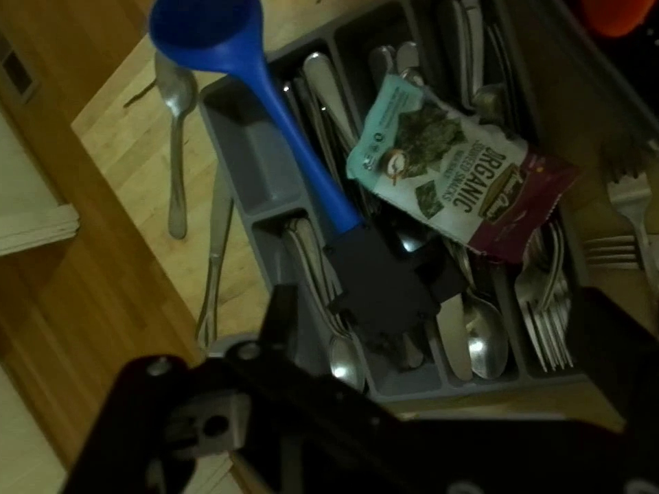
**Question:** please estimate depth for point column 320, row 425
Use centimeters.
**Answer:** Approximately 8.5 centimeters.

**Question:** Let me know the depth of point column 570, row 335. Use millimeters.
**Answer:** Approximately 158 millimeters.

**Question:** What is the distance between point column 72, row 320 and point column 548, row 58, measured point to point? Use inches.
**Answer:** Approximately 84.1 inches.

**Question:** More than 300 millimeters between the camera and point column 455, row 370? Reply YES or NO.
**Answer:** YES.

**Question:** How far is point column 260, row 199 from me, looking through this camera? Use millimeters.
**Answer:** Approximately 467 millimeters.

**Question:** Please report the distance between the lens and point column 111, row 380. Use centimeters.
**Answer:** Approximately 205.3 centimeters.

